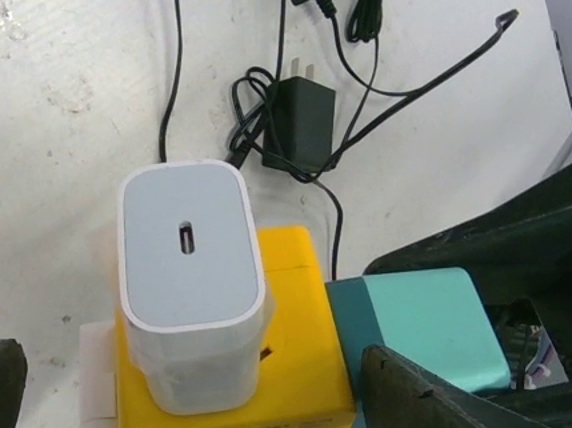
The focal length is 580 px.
Is the white charger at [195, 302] too wide to go between the gripper's fingers at their full opening of 10 mm? Reply YES or NO.
Answer:
YES.
What displacement of the yellow plastic cube socket at [290, 427], in camera-frame left/right, up/down and forward/back, would make it coincide with the white charger at [195, 302]? Use millimeters.
Answer:
Left: 22 mm, up: 32 mm, back: 36 mm.
